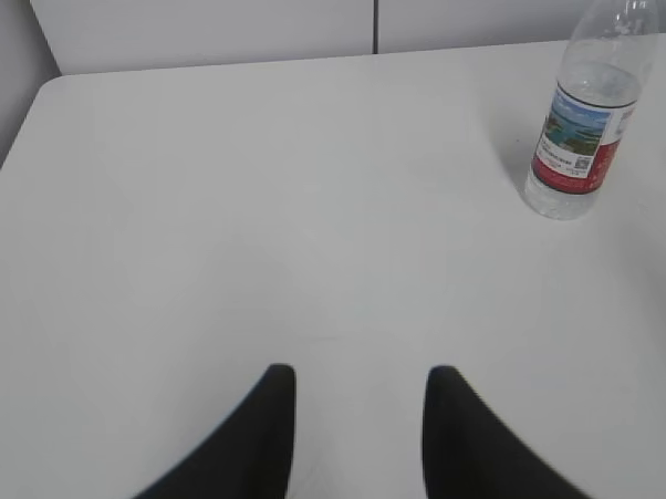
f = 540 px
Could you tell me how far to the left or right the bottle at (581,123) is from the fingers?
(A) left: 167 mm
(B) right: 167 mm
B
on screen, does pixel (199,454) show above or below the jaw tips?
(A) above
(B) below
B
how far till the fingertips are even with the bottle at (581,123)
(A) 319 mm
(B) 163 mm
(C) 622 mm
A
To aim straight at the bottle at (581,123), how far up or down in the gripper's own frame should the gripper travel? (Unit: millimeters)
Up: 12 mm.
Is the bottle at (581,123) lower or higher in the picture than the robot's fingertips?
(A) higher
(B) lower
A
